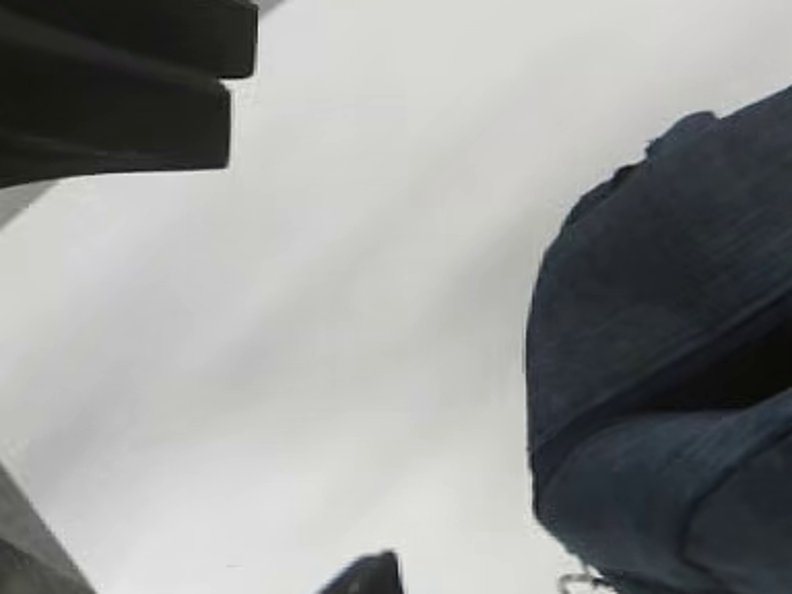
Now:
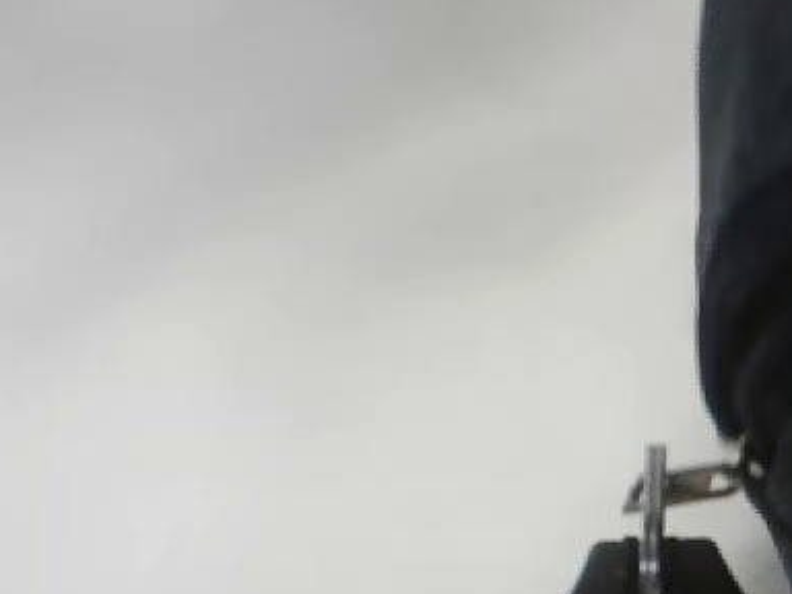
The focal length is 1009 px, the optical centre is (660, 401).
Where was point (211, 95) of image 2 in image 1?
[385, 404]
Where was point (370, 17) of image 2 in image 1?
[466, 349]
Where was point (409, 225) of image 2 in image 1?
[490, 462]
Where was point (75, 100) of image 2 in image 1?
[315, 416]
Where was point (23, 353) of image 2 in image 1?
[298, 556]
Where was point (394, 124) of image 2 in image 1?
[481, 408]
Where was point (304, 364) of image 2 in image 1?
[438, 544]
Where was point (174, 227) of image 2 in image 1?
[370, 479]
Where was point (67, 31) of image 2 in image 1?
[308, 378]
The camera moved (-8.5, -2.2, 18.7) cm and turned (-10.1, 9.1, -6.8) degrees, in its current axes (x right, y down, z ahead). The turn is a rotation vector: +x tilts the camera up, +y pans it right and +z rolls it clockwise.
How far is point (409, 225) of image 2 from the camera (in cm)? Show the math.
Match in image 1: (490, 462)
Lens distortion: small
With the camera's turn undone = (490, 462) rotated by (10.1, -9.1, 6.8) degrees = (322, 251)
Disparity in x = 322 - 409 = -87 px
Pixels from centre = 322 - 660 = -338 px
Depth = (focal length * move right - pixels from centre * move ahead) / disparity = (1009 * (-8.5) - (-338) * 18.7) / (-87) = (-8576.5 - (-6320.6)) / (-87) = -2255.9 / (-87) = 25.9 cm
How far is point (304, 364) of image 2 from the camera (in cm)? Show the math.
Match in image 1: (438, 544)
Lens distortion: small
With the camera's turn undone = (438, 544) rotated by (10.1, -9.1, 6.8) degrees = (259, 330)
Disparity in x = 259 - 304 = -45 px
Pixels from centre = 259 - 660 = -401 px
Depth = (focal length * move right - pixels from centre * move ahead) / disparity = (1009 * (-8.5) - (-401) * 18.7) / (-45) = (-8576.5 - (-7498.7)) / (-45) = -1077.8 / (-45) = 24.0 cm
